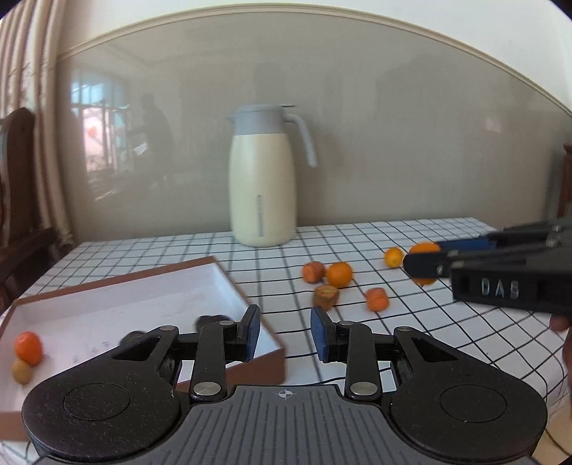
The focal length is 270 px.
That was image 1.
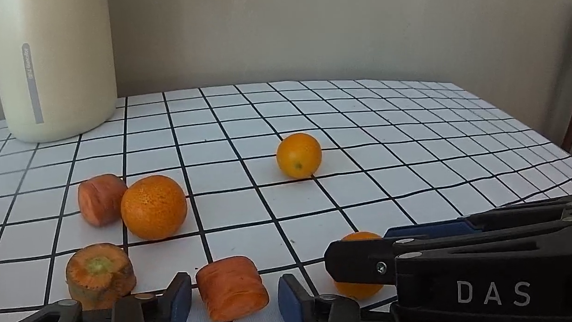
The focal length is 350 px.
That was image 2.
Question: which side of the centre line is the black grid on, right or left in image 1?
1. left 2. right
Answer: 2

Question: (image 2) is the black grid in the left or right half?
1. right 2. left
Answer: 1

